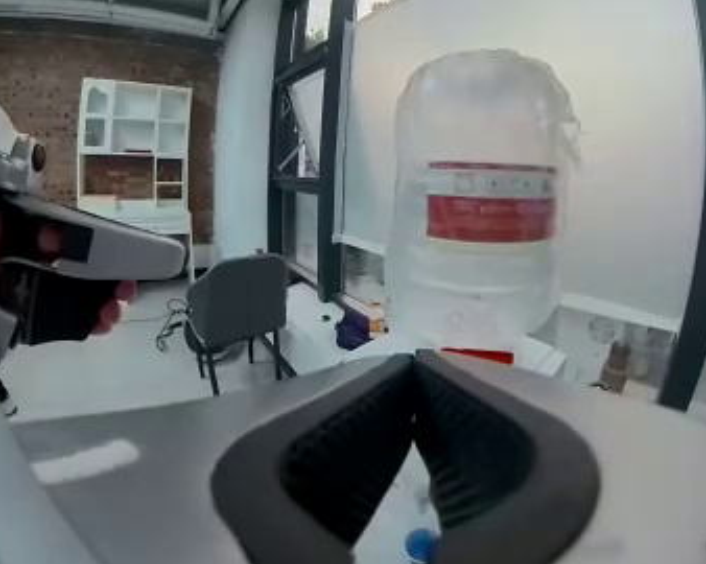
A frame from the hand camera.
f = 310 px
sensor-to-dispenser at [477, 182] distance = 1 ft
the surface at [393, 157] depth (from camera) = 4 ft
lens-to-surface at [606, 285] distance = 2 ft
closer to camera (the surface at [270, 109] vs the surface at [172, 381]) = the surface at [172, 381]
distance camera to the surface at [176, 216] = 8 ft
the surface at [567, 105] depth from viewpoint = 1 ft
